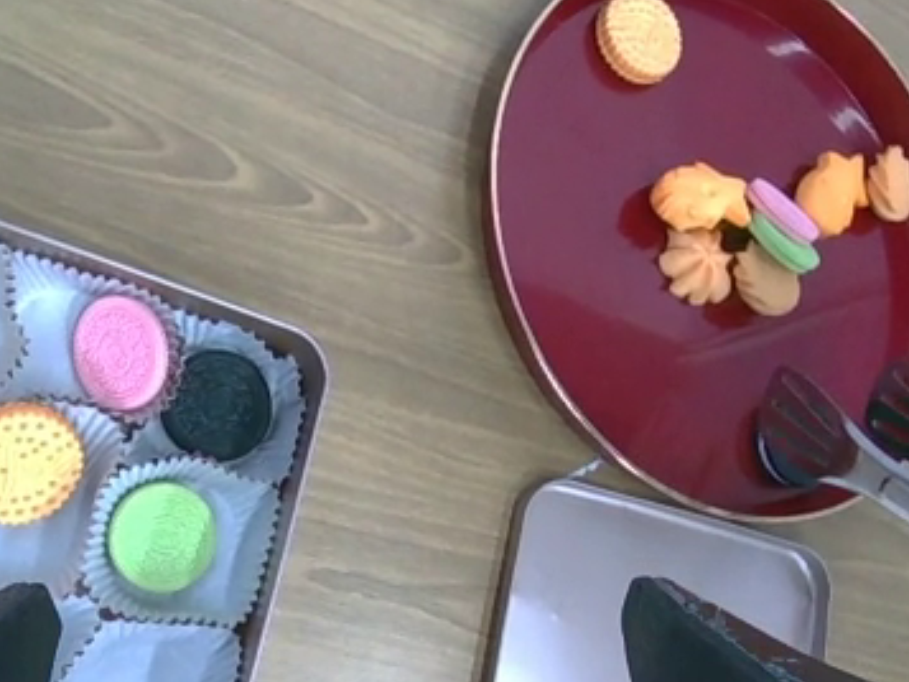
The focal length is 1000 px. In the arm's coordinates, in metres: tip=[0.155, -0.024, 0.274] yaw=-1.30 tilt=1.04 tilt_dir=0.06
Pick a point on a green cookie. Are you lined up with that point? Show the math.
Green cookie: pixel (161, 535)
Spot straight below the gripper: (131, 610)
Offset right in the image ≈ 0.012 m
Offset up in the image ≈ 0.029 m
Image right, in the arm's axes = (cos(yaw), sin(yaw)) = (cos(-1.30), sin(-1.30)) = (0.267, -0.964)
Image up, in the arm's axes = (-sin(yaw), cos(yaw)) = (0.964, 0.267)
Move = offset right × image right + offset up × image up = 0.012 × (0.267, -0.964) + 0.029 × (0.964, 0.267) = (0.031, -0.004) m
Target = tip + move = (0.155, -0.024) + (0.031, -0.004) = (0.186, -0.028) m
Length of the move = √(0.031² + (-0.004)²) = 0.031 m
Lined up (within 0.02 m)? 0.031 ≥ 0.02, so no
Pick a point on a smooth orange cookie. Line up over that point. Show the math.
Smooth orange cookie: pixel (19, 459)
Spot straight below the gripper: (131, 610)
Offset right in the image ≈ -0.043 m
Offset up in the image ≈ 0.055 m
Image right, in the arm's axes = (cos(yaw), sin(yaw)) = (cos(-1.30), sin(-1.30)) = (0.267, -0.964)
Image up, in the arm's axes = (-sin(yaw), cos(yaw)) = (0.964, 0.267)
Move = offset right × image right + offset up × image up = -0.043 × (0.267, -0.964) + 0.055 × (0.964, 0.267) = (0.042, 0.056) m
Target = tip + move = (0.155, -0.024) + (0.042, 0.056) = (0.197, 0.032) m
Length of the move = √(0.042² + 0.056²) = 0.070 m
Lined up already (within 0.02 m)? 0.070 ≥ 0.02, so no
